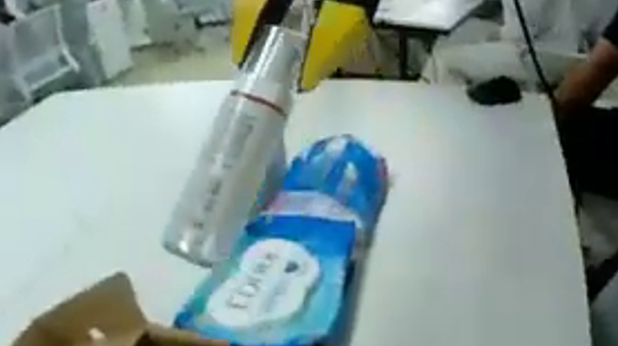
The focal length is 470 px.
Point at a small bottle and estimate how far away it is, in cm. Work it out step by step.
Pixel: (233, 184)
Edge pixels: (196, 263), (300, 35)
Span in the image = √((300 − 196)² + (263 − 35)²) = 251 px
Real span ≈ 12.2 cm
Distance from the camera = focal length × real span / span in the image = 470 × 12.2 / 251 = 22.8 cm
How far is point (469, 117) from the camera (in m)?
0.66
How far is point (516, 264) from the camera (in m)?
0.41
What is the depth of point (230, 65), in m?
3.67
